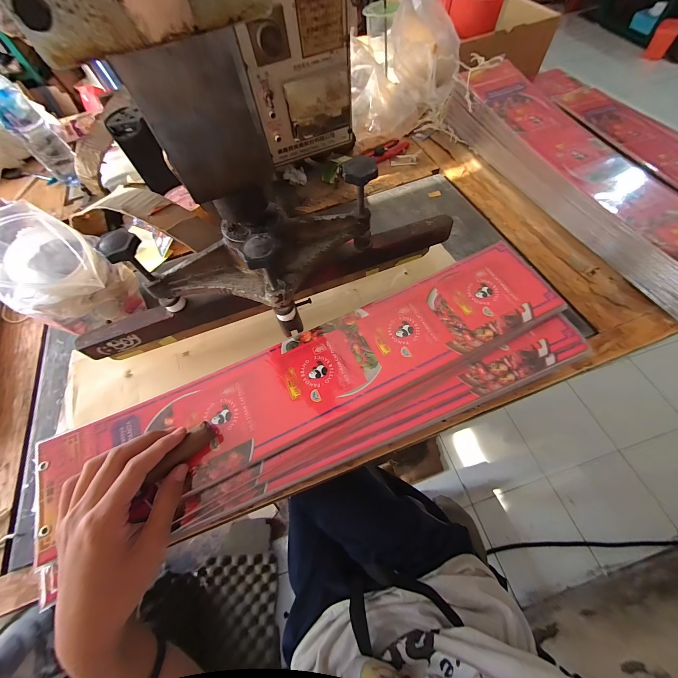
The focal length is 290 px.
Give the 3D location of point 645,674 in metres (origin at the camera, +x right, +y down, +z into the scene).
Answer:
(0.617, 0.676, 0.580)

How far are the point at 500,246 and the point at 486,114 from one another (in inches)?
13.55

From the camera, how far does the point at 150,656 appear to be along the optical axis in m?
0.252

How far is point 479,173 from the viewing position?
55.2 cm

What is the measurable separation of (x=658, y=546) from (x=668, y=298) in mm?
1211

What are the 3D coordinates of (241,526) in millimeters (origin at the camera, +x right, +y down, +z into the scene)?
(-362, 700, 1074)

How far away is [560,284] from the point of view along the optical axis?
16.46 inches

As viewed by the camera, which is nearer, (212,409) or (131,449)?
(131,449)

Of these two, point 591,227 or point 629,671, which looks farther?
point 629,671

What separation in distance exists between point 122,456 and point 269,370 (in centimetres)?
14.4

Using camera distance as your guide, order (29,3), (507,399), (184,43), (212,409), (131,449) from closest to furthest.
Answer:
1. (29,3)
2. (184,43)
3. (131,449)
4. (212,409)
5. (507,399)

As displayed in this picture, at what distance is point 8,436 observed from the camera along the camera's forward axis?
15.52 inches

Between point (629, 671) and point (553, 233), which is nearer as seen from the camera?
point (553, 233)

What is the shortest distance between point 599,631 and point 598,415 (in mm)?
710

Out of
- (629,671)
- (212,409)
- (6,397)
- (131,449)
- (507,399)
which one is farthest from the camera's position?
(629,671)

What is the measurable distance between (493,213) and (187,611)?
143.3 centimetres

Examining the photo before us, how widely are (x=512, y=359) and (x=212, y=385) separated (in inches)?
12.78

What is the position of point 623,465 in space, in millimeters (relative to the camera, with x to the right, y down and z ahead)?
(1082, 479, 1094)

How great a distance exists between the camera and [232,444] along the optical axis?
0.924 feet

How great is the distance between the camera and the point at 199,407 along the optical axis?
29.9cm

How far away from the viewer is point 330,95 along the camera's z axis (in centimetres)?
43.7

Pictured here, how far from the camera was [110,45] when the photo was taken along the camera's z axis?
146 millimetres

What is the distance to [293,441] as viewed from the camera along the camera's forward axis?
0.285 m
